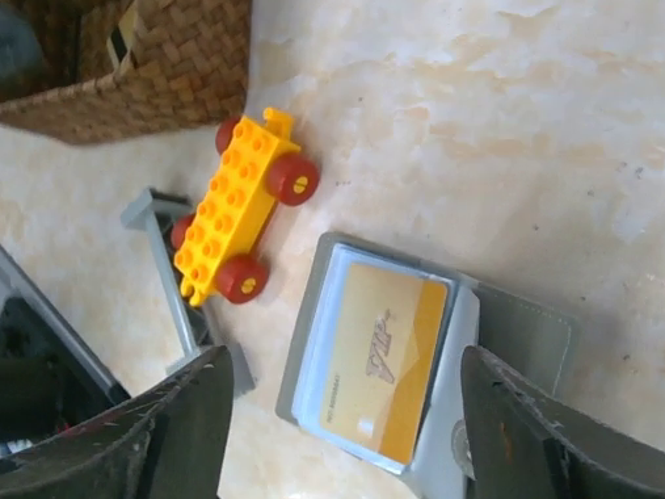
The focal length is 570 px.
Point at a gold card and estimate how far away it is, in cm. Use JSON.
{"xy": [391, 309], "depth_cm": 26.8}
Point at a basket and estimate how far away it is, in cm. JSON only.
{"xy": [85, 104], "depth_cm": 32.8}
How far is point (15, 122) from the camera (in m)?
0.374
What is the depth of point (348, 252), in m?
0.286
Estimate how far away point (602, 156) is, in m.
0.231
